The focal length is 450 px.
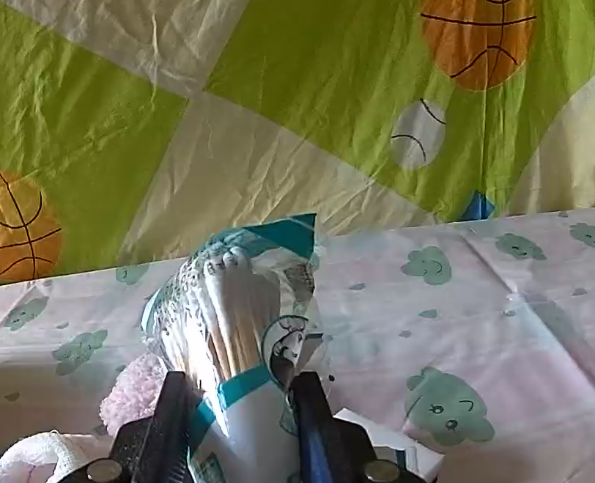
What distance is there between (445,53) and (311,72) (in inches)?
5.33

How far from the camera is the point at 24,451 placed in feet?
0.488

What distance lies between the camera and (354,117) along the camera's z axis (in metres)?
0.433

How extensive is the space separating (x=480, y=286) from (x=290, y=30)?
27.8 centimetres

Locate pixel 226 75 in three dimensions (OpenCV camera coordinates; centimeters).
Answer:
(-6.3, -15.6, 39.8)

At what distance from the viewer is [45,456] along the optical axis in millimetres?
148

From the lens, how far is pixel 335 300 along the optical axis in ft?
1.162

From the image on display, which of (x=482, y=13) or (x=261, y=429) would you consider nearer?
(x=261, y=429)

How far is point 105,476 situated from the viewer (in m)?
0.068

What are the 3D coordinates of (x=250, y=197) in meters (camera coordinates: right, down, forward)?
(-0.048, -0.045, 0.461)

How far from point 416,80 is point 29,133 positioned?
389 millimetres

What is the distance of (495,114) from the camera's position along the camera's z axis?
1.395 ft

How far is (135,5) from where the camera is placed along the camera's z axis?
35.4cm

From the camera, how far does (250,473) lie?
0.296ft

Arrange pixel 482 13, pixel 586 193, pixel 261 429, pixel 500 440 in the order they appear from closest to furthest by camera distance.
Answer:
1. pixel 261 429
2. pixel 500 440
3. pixel 482 13
4. pixel 586 193

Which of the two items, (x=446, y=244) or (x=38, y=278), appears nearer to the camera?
(x=446, y=244)

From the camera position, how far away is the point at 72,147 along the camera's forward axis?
0.401m

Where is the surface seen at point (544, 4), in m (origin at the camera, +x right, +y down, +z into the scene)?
(0.266, -0.248, 0.374)

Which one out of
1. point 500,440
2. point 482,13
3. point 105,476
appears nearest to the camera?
point 105,476

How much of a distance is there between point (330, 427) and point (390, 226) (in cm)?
39.4

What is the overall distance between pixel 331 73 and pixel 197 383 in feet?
1.218

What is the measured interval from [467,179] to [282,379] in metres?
0.407

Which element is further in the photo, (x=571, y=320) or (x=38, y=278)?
(x=38, y=278)
